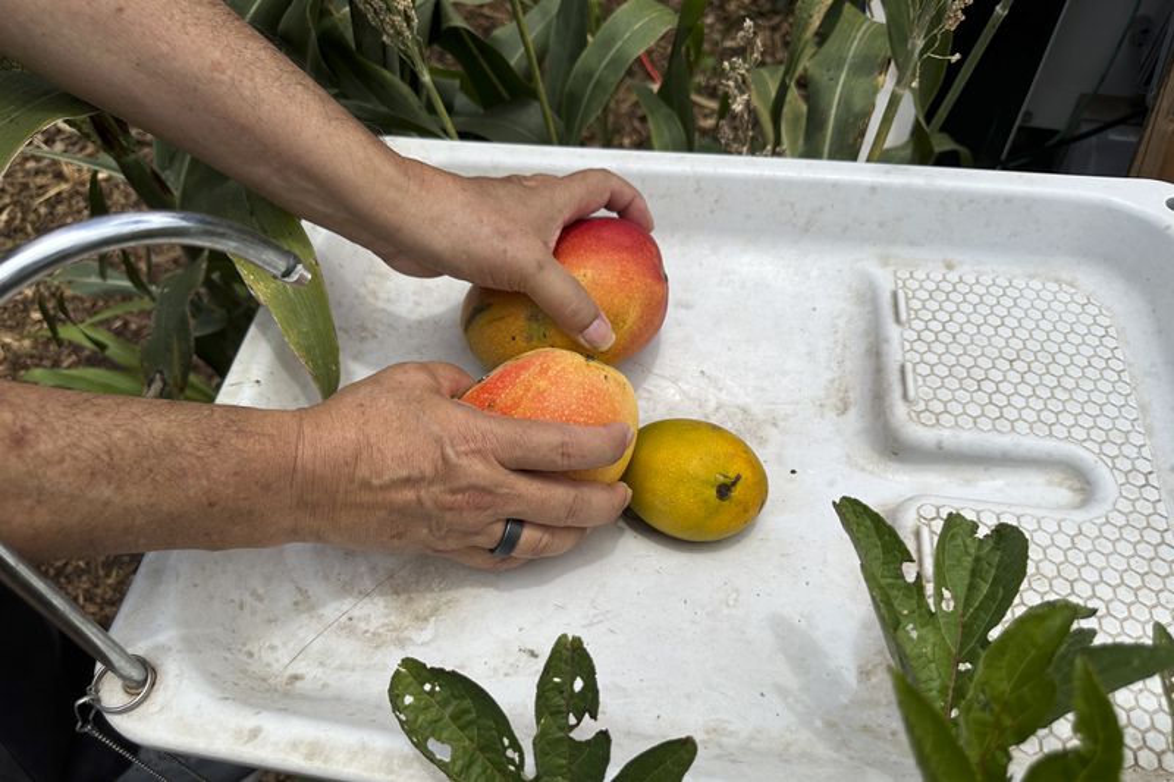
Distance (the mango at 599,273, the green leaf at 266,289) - 0.188m.
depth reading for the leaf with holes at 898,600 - 0.528m.
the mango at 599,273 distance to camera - 0.687m.
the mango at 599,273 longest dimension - 0.117m.
